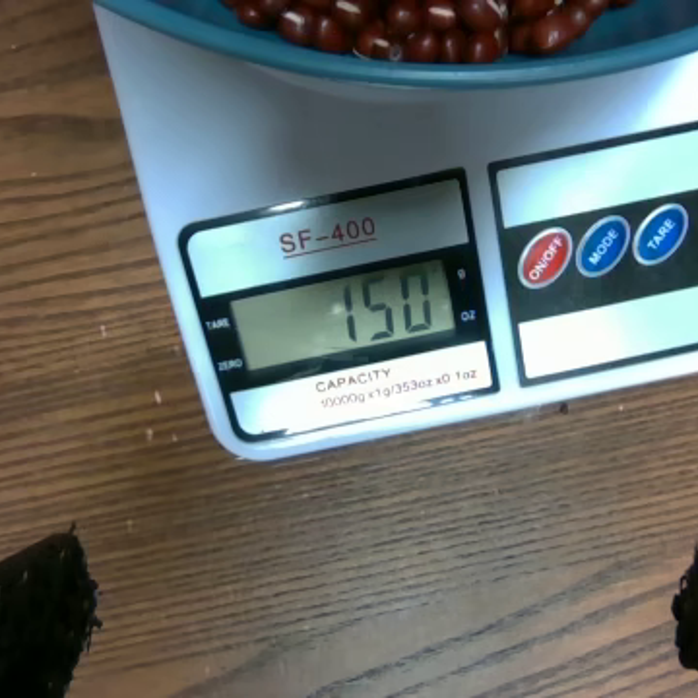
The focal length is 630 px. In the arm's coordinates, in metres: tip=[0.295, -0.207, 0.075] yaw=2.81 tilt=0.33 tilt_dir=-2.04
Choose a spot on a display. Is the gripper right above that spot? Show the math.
Display: pixel (342, 313)
Going straight down, the gripper lands at: (385, 445)
Offset right in the image ≈ -0.011 m
Offset up in the image ≈ 0.035 m
Image right, in the arm's axes = (cos(yaw), sin(yaw)) = (cos(2.81), sin(2.81)) = (-0.946, 0.326)
Image up, in the arm's axes = (-sin(yaw), cos(yaw)) = (-0.326, -0.946)
Move = offset right × image right + offset up × image up = -0.011 × (-0.946, 0.326) + 0.035 × (-0.326, -0.946) = (-0.001, -0.037) m
Goal = tip + move = (0.295, -0.207) + (-0.001, -0.037) = (0.294, -0.244) m
Distance to move = √((-0.001)² + (-0.037)²) = 0.037 m
Lined up (within 0.02 m)? 0.037 ≥ 0.02, so no
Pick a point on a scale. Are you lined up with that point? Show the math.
Scale: pixel (361, 156)
Going straight down, the gripper lands at: (385, 445)
Offset right in the image ≈ -0.005 m
Offset up in the image ≈ 0.071 m
Image right, in the arm's axes = (cos(yaw), sin(yaw)) = (cos(2.81), sin(2.81)) = (-0.946, 0.326)
Image up, in the arm's axes = (-sin(yaw), cos(yaw)) = (-0.326, -0.946)
Move = offset right × image right + offset up × image up = -0.005 × (-0.946, 0.326) + 0.071 × (-0.326, -0.946) = (-0.018, -0.069) m
Goal = tip + move = (0.295, -0.207) + (-0.018, -0.069) = (0.277, -0.276) m
Distance to move = √((-0.018)² + (-0.069)²) = 0.071 m
Lined up (within 0.02 m)? 0.071 ≥ 0.02, so no
